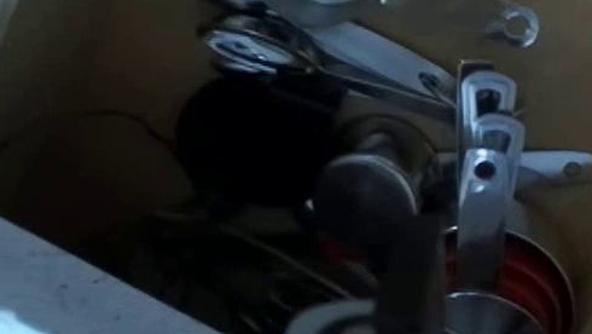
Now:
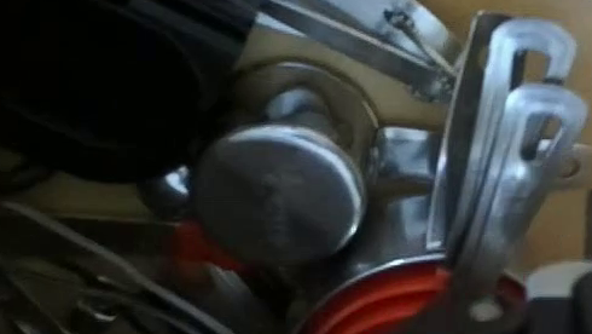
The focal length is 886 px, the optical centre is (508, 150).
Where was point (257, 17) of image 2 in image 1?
[346, 91]
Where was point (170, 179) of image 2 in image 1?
[308, 202]
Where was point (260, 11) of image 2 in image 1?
[346, 87]
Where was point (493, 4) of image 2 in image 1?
[493, 61]
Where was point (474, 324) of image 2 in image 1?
on the gripper
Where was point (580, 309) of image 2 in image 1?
on the gripper
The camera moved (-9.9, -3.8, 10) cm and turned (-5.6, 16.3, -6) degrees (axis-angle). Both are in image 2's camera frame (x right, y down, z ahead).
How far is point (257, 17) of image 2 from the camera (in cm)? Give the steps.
Match in image 1: (346, 91)
Lens distortion: small
Corrected for the turn = (346, 91) rotated by (5.6, -16.3, 6) degrees = (72, -41)
Disparity in x = 72 - 257 = -185 px
Pixels from centre = 72 - 508 = -436 px
Depth = (focal length * move right - pixels from centre * move ahead) / disparity = (886 * (-9.9) - (-436) * 10) / (-185) = (-8771.4 - (-4360)) / (-185) = -4411.4 / (-185) = 23.8 cm
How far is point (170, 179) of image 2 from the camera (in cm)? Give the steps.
Match in image 1: (308, 202)
Lens distortion: small
Corrected for the turn = (308, 202) rotated by (5.6, -16.3, 6) degrees = (16, 78)
Disparity in x = 16 - 170 = -154 px
Pixels from centre = 16 - 508 = -492 px
Depth = (focal length * move right - pixels from centre * move ahead) / disparity = (886 * (-9.9) - (-492) * 10) / (-154) = (-8771.4 - (-4920)) / (-154) = -3851.4 / (-154) = 25.0 cm
